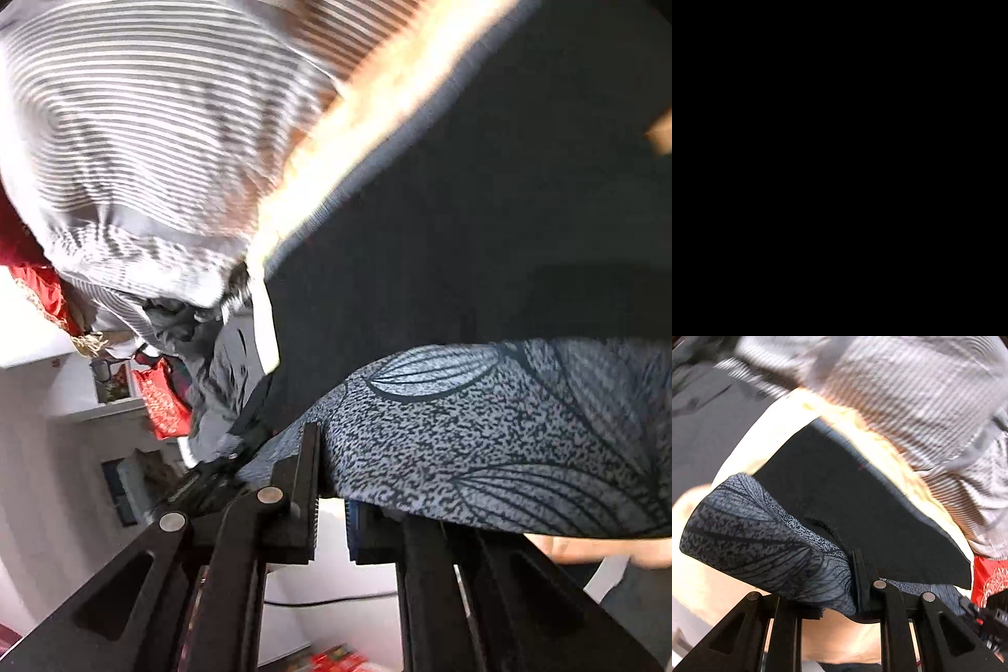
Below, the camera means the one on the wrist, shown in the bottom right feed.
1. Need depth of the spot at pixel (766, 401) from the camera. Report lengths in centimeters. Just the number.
26.0
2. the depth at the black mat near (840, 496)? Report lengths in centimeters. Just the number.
25.6
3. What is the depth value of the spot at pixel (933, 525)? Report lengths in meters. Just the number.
0.405
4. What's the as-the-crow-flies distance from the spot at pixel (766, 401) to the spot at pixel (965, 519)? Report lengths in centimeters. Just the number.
70.8
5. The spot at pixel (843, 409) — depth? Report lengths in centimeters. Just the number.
32.9
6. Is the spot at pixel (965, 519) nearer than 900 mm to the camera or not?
Yes.
